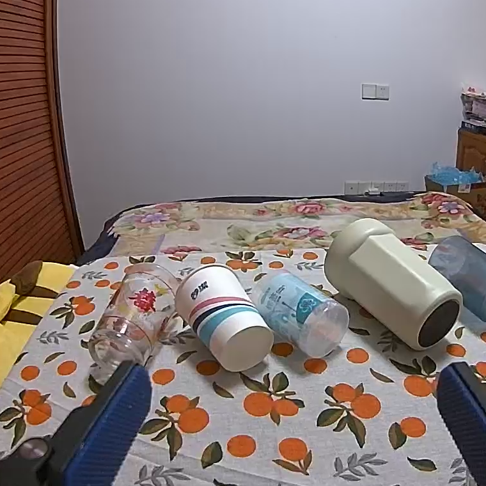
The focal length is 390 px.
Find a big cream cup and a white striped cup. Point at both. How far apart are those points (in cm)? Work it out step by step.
Big cream cup: at (392, 291), depth ≈ 34.9 cm
White striped cup: at (226, 317), depth ≈ 31.8 cm
Offset in the image plane ≈ 14.6 cm
Depth offset = 34.9 − 31.8 = 3.1 cm
Distance = √(offset in the image plane² + depth offset²) = √(14.6² + 3.1²) = 14.9 cm
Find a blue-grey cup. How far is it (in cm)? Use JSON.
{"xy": [475, 275], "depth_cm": 39.3}
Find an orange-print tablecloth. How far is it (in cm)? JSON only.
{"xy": [286, 448], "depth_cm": 25.9}
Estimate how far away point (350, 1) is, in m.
1.90
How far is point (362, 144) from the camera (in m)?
2.31
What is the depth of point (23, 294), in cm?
56.2
